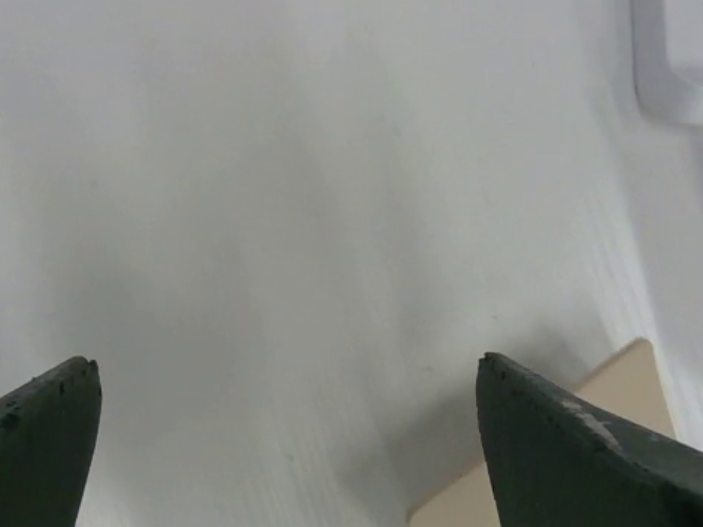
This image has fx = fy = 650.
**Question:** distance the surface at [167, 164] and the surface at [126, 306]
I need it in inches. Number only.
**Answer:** 2.1

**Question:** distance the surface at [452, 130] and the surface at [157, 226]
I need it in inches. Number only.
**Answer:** 4.7

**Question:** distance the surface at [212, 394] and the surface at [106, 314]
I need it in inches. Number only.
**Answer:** 1.9

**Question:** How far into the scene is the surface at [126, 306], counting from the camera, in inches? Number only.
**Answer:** 8.9

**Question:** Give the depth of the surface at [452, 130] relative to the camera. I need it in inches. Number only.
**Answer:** 10.2

